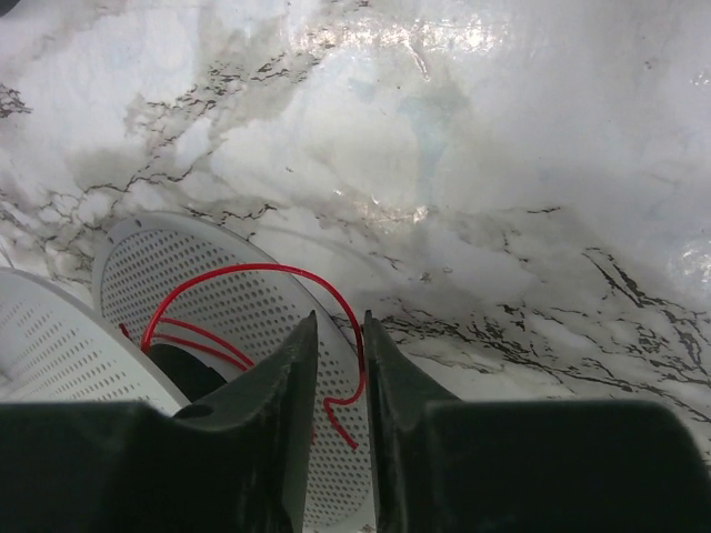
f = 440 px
The lateral move that lines the hand up with the grey perforated spool at [151, 252] is 95 mm to the left.
Along where the gripper points, the separation between its tips and the grey perforated spool at [151, 252] is 63 mm.
